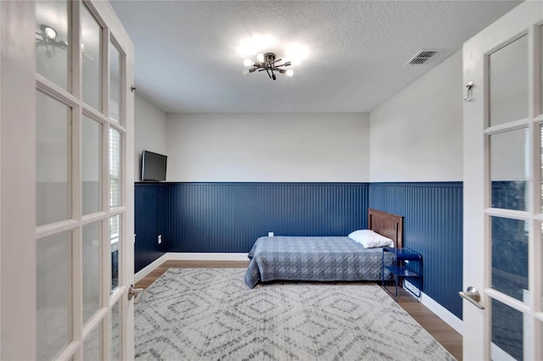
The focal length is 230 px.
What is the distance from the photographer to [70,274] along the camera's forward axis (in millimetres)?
671

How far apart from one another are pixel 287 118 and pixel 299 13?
2532 mm

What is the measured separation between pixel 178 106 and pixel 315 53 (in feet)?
8.43

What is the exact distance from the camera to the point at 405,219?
9.97 ft

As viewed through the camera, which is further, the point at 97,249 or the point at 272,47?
the point at 272,47

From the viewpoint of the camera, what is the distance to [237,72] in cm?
263

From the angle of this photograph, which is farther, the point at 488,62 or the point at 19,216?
the point at 488,62

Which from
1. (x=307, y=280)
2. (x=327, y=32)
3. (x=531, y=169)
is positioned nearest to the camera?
(x=531, y=169)

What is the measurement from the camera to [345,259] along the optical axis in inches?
124

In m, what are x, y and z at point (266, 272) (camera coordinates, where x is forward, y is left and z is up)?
(3.12, 0.06, -1.26)

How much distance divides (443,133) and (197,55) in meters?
2.66

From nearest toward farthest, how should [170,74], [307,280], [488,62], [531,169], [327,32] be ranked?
1. [531,169]
2. [488,62]
3. [327,32]
4. [170,74]
5. [307,280]

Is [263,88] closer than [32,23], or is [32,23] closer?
[32,23]

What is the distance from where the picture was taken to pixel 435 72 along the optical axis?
2488mm

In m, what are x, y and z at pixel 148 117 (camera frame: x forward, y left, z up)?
(3.60, 1.94, 1.00)

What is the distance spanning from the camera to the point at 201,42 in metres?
2.05

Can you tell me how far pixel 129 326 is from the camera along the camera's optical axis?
3.38 feet

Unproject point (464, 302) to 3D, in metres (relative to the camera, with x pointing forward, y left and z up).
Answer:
(1.04, -0.89, -0.56)

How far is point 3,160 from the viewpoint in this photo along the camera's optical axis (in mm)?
431

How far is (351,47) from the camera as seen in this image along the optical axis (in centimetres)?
212

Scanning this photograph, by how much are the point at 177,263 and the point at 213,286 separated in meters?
1.20

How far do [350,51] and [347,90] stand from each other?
1.01 metres

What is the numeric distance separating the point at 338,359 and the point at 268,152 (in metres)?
3.19
